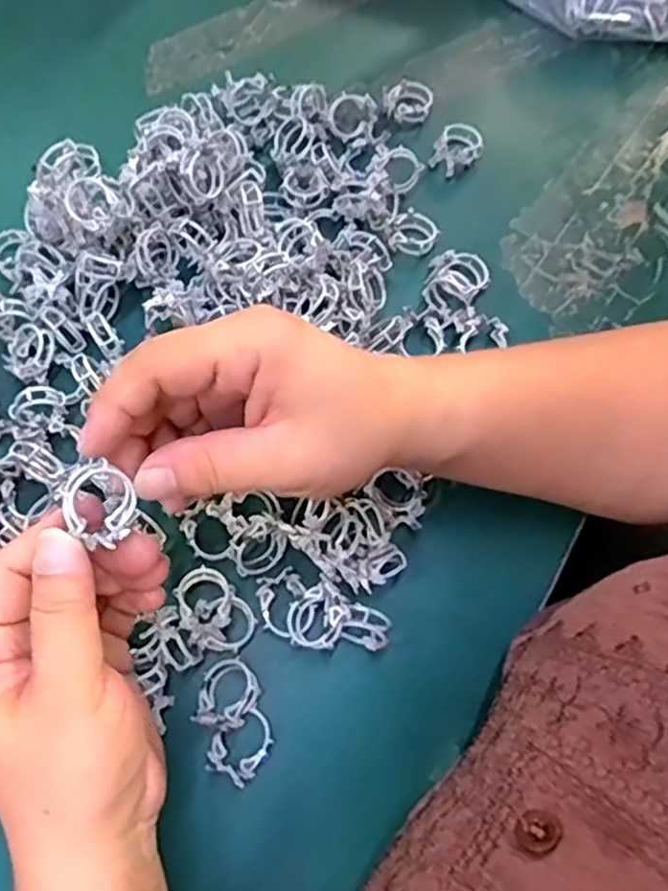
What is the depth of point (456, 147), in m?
0.402
